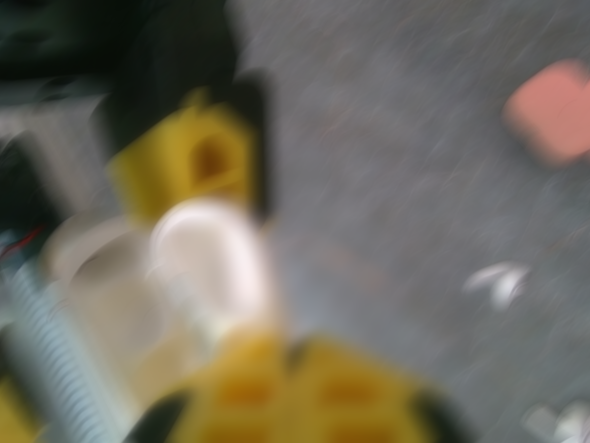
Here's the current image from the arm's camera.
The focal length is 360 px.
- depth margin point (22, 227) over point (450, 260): 6in
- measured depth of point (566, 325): 9in
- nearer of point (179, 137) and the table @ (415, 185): point (179, 137)
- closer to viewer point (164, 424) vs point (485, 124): point (164, 424)
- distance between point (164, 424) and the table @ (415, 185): 10in
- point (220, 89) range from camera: 3in
